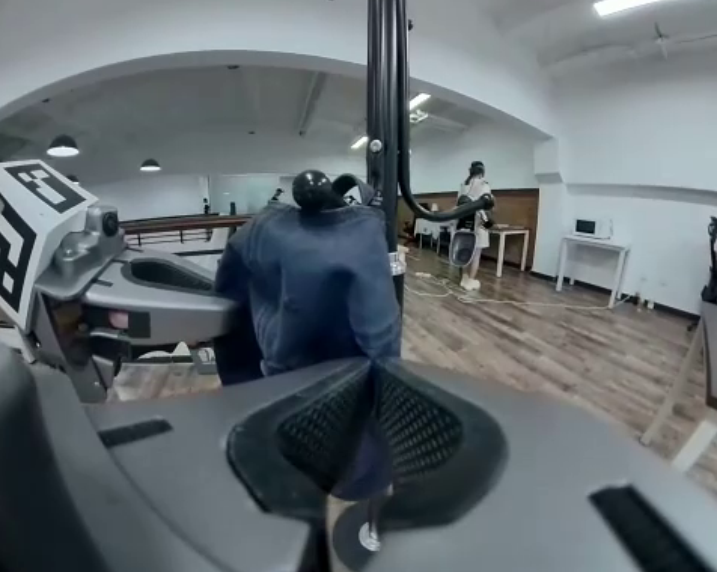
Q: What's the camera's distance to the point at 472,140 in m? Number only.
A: 3.55
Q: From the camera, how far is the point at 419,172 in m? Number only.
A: 5.13
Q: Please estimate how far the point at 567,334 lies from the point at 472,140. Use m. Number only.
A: 3.86
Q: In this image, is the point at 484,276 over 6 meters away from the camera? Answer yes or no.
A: No.
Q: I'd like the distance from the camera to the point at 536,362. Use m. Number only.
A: 1.37
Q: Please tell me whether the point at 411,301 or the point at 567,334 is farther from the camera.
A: point at 411,301
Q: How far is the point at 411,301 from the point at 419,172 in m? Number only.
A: 4.14
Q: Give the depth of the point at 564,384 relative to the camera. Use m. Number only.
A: 1.12
